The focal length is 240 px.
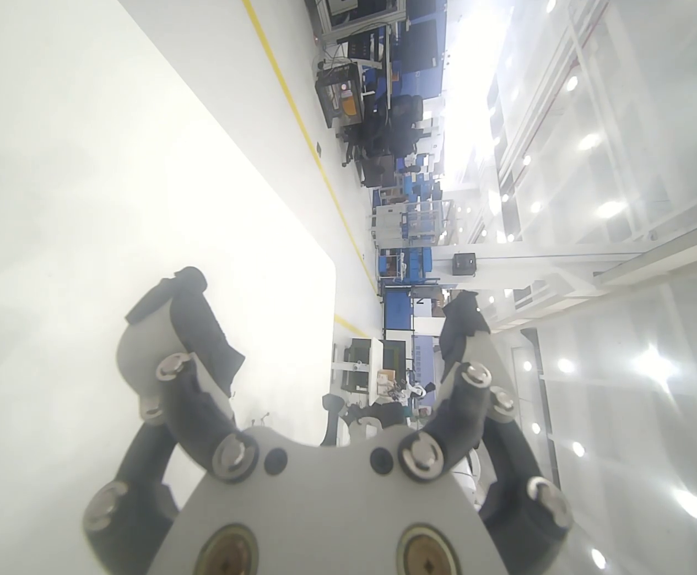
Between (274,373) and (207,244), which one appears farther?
(274,373)

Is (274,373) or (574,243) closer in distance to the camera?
(274,373)

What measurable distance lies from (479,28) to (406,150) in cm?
253.3

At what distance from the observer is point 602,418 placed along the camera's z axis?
12.822 feet

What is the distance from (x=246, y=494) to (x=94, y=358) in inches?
9.98

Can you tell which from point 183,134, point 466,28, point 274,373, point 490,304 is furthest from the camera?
point 490,304

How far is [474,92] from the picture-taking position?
4946 mm

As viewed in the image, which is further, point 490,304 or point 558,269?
point 490,304

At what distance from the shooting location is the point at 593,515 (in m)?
3.760

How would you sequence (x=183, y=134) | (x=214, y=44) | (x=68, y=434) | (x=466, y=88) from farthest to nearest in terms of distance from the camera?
(x=466, y=88), (x=214, y=44), (x=183, y=134), (x=68, y=434)

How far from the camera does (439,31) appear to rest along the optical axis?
8.055ft

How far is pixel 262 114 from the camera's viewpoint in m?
1.617

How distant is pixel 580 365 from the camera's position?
173.31 inches

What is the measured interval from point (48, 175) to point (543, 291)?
6.447 m

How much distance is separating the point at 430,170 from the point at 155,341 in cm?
619.8

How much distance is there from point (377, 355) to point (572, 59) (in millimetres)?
5644

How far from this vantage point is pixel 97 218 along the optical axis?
0.683 feet

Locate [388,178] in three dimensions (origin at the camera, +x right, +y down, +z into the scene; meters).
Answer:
(0.682, -1.933, 4.380)

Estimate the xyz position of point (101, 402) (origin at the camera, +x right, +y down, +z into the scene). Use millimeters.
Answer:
(-222, 103, 208)

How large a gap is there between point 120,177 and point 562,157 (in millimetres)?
6441

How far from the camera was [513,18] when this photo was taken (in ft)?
14.190

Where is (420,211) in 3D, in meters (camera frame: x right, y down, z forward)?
(1.561, -1.688, 5.530)

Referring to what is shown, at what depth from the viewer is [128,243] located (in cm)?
23.3
